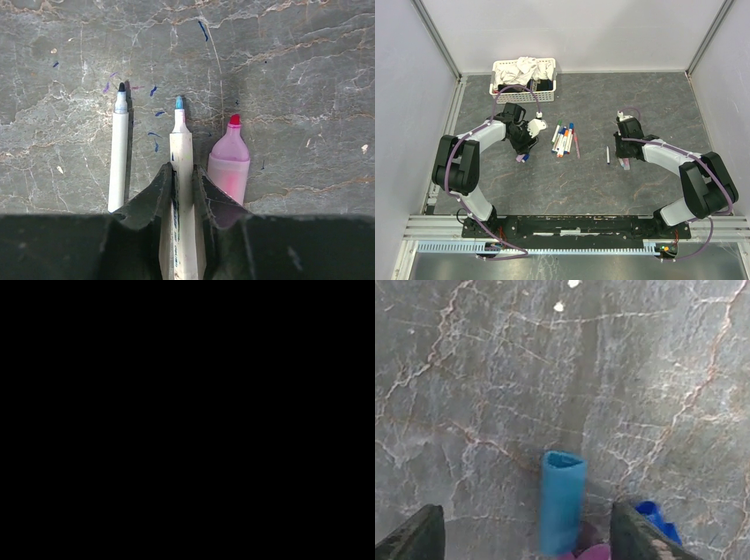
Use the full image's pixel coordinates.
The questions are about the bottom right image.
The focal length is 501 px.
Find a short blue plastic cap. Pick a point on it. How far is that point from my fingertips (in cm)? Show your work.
Where the fingertips would meet: at (526, 514), depth ≈ 14.9 cm
Short blue plastic cap: at (562, 503), depth ≈ 15.0 cm
Forward = object depth − fingertip depth = 15.0 − 14.9 = 0.1 cm
Right of the fingertips ≈ 1.1 cm
Down from the fingertips ≈ -0.3 cm
Distance = √(forward² + right² + down²) = √(0.1² + 1.1² + (-0.3)²) = 1.1 cm
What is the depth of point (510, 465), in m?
0.15
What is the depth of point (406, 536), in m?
0.11
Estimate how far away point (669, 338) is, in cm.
13.4
